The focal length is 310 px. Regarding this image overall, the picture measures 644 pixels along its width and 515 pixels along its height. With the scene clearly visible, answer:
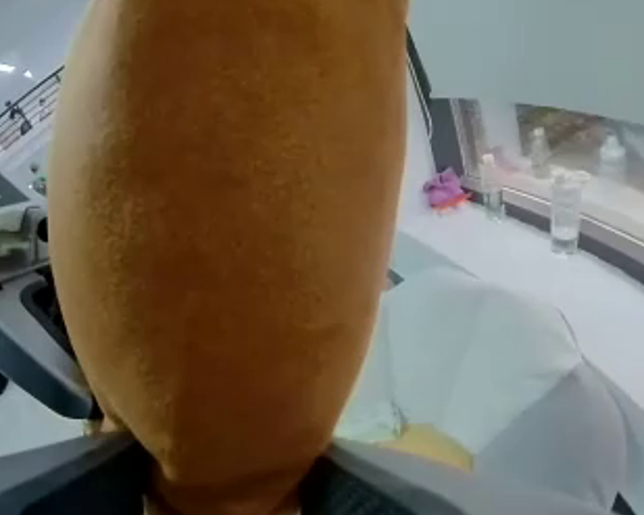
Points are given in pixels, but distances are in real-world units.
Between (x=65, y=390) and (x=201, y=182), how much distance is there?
116 mm

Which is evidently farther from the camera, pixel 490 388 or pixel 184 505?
pixel 490 388

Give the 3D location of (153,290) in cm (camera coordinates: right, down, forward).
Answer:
(-3.8, 0.7, 6.4)

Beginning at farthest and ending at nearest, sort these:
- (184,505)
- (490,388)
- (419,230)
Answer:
(419,230)
(490,388)
(184,505)

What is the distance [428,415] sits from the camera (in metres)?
0.766

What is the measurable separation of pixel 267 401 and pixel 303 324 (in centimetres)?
2.3

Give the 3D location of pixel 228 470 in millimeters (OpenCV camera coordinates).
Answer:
(-25, 64, 79)

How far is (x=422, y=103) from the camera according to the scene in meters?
1.128

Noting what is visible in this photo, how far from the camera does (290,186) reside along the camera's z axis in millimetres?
64

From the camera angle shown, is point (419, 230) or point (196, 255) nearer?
point (196, 255)

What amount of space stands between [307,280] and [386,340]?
82.1 centimetres

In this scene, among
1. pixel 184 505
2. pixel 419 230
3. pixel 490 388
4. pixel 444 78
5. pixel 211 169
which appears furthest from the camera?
pixel 419 230

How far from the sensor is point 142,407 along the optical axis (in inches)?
2.84

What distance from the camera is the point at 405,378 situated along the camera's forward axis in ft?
2.651

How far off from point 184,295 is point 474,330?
771mm

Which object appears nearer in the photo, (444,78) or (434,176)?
(444,78)

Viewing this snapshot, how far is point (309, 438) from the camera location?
8.5 cm

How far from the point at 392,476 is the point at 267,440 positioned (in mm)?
35

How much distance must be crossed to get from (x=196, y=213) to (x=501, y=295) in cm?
77.2

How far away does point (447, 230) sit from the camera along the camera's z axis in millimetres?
1120

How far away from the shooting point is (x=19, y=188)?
14.8cm

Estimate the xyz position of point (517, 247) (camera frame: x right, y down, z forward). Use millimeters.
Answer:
(592, -37, 934)

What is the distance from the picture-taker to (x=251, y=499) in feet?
0.277
